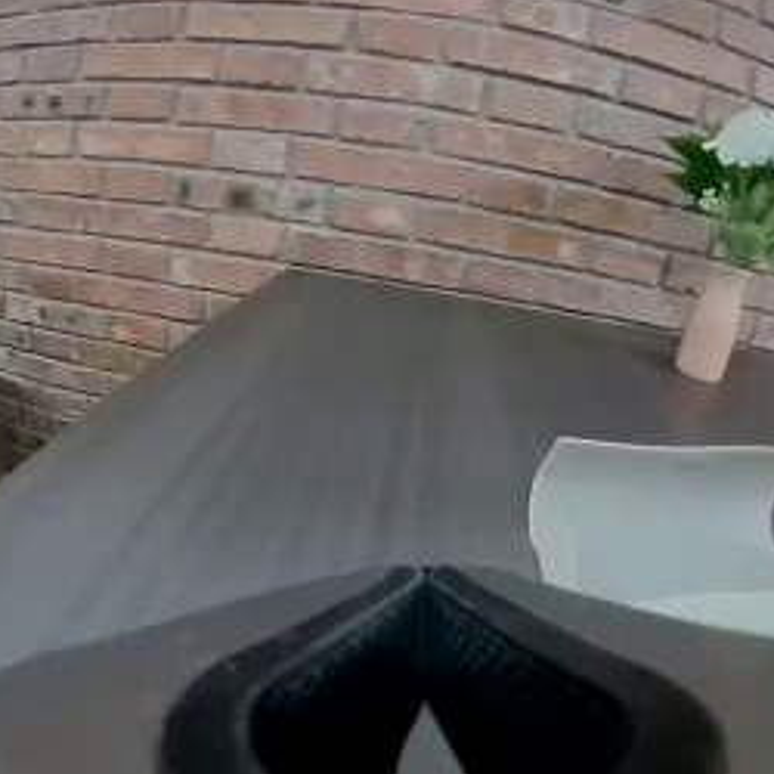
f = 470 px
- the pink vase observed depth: 18.6 in
